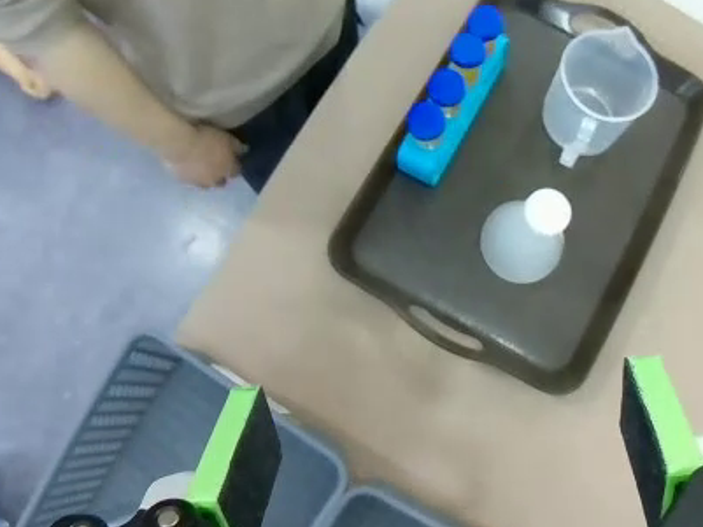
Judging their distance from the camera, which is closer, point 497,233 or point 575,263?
point 497,233

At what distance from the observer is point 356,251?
64.9cm

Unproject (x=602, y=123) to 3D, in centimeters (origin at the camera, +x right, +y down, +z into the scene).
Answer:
(22.8, -12.5, 53.8)

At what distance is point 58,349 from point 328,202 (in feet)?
4.240

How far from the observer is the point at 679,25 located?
0.663 m

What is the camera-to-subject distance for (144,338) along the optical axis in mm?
533

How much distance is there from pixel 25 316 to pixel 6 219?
29.8cm

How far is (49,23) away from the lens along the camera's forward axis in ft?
1.552

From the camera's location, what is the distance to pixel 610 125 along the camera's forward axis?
1.776 feet

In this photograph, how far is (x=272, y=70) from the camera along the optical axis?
70.2cm

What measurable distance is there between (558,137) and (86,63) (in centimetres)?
47.1

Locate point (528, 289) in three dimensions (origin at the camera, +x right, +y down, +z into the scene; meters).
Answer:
(0.179, 0.028, 0.628)

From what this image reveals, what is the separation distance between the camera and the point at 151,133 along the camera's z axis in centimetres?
66.1

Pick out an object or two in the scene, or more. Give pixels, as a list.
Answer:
- blue rack (463, 121)

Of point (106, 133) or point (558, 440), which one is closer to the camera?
point (558, 440)

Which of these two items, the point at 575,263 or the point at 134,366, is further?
the point at 575,263

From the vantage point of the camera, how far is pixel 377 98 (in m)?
0.678

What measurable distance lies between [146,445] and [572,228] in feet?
1.645
